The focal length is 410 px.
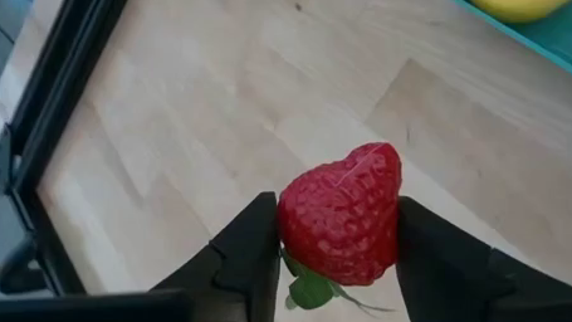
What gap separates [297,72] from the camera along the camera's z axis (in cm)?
27.9

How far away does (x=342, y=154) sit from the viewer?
25.6cm

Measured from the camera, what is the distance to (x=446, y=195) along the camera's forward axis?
217mm

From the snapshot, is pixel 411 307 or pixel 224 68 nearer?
pixel 411 307

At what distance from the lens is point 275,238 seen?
0.262 feet

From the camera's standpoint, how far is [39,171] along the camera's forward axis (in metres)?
0.46

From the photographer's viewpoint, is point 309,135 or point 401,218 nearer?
point 401,218

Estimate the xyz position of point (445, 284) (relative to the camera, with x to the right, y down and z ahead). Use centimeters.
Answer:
(2.9, 2.2, 7.2)

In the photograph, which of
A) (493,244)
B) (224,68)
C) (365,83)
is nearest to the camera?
(493,244)

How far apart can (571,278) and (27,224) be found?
19.00 inches

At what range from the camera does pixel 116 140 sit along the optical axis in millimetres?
393

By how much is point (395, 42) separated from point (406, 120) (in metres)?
0.05

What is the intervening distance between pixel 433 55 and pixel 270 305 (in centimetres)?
19.5

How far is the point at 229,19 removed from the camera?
1.047 feet

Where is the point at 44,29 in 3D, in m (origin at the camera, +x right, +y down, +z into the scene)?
(-0.278, -0.152, 0.477)

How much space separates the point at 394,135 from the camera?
0.24m

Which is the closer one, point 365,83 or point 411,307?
point 411,307

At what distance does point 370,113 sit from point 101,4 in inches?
11.63

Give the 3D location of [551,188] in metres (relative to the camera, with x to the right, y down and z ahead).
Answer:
(0.128, 0.013, 0.189)

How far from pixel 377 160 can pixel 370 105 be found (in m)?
0.16

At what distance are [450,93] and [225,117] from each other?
0.548 feet

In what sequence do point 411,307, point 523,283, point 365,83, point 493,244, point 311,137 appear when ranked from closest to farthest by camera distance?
point 523,283
point 411,307
point 493,244
point 365,83
point 311,137

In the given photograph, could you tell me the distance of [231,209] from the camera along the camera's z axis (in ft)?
1.00
